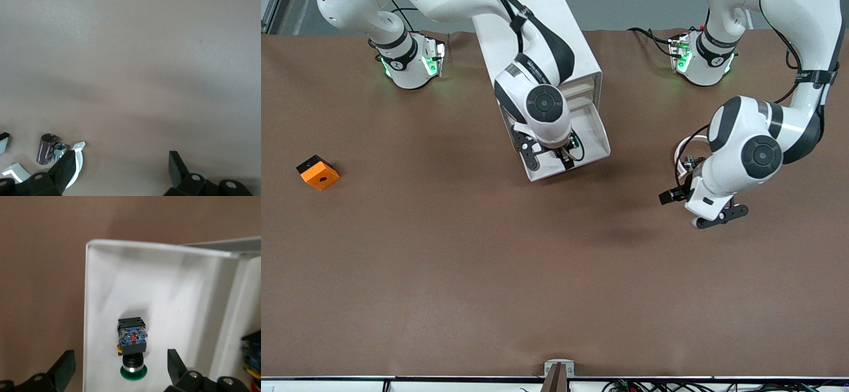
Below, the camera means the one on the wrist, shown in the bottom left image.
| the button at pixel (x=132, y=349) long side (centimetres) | 8 |
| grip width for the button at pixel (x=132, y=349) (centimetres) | 4 |
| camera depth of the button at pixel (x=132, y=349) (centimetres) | 19 |
